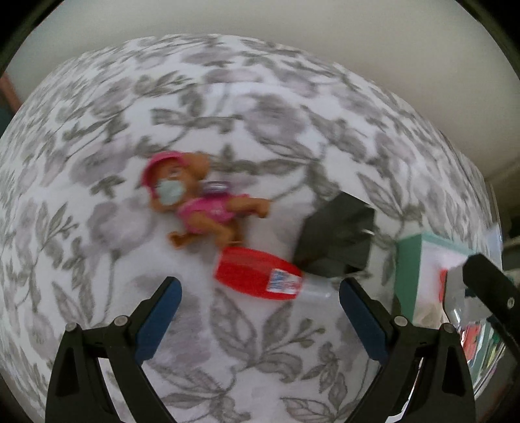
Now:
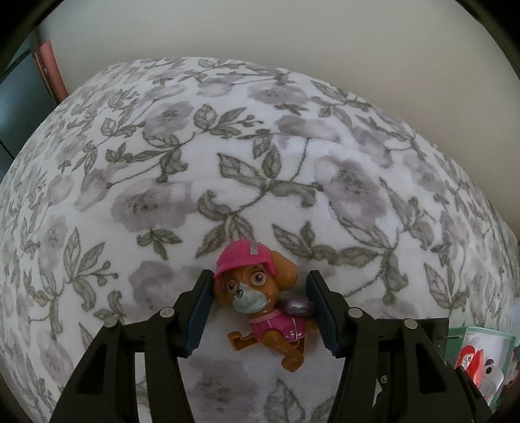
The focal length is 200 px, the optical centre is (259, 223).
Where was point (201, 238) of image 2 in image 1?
[139, 173]
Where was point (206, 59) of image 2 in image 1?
[145, 39]
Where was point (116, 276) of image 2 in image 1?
[76, 225]
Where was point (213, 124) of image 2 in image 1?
[149, 89]
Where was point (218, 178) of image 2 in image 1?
[151, 126]
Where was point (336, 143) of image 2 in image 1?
[258, 82]
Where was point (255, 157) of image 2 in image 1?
[183, 105]
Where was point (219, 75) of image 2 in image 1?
[156, 50]
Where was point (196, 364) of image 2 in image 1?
[141, 283]
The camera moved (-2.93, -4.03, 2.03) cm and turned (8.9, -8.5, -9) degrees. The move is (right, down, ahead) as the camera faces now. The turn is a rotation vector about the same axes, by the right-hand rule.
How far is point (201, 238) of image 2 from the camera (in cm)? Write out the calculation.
In image 1: (139, 173)
Lens distortion: too large to triangulate
Estimated depth ≈ 13.3 cm
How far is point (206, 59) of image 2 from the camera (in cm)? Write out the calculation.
In image 1: (145, 39)
Lens distortion: too large to triangulate
Estimated depth ≈ 26.8 cm
